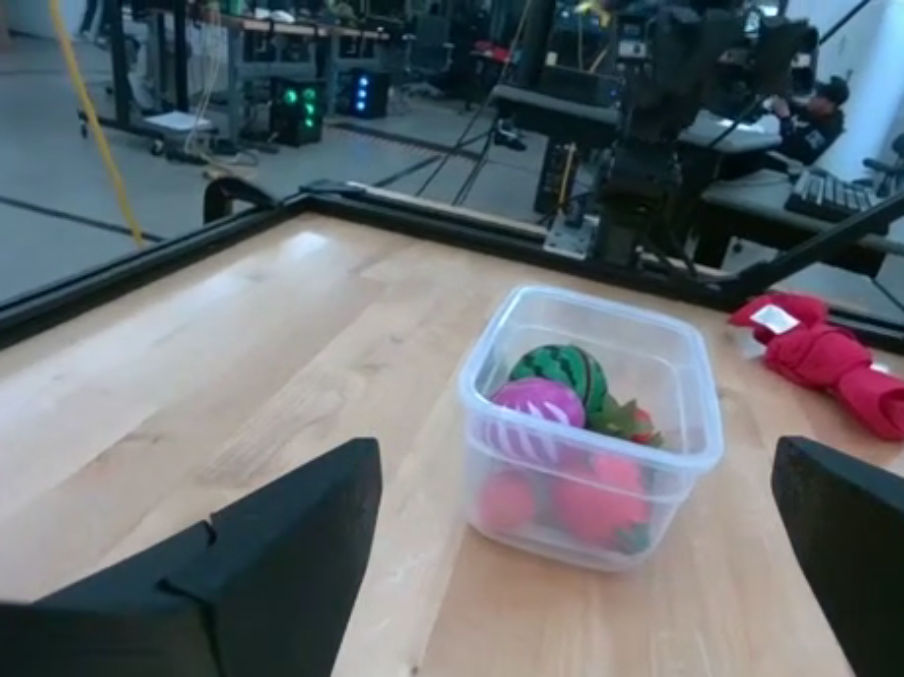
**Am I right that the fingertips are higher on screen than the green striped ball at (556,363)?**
no

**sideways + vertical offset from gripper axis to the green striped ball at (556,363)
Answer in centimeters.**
0.7cm right; 7.5cm down

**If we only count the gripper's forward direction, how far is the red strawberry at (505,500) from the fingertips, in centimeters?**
approx. 16.4cm

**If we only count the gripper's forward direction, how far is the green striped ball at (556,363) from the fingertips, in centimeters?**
approx. 25.8cm

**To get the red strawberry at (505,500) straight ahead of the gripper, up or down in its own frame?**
down

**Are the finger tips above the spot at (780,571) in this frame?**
yes

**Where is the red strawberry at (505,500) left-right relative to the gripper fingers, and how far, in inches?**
0.8in left

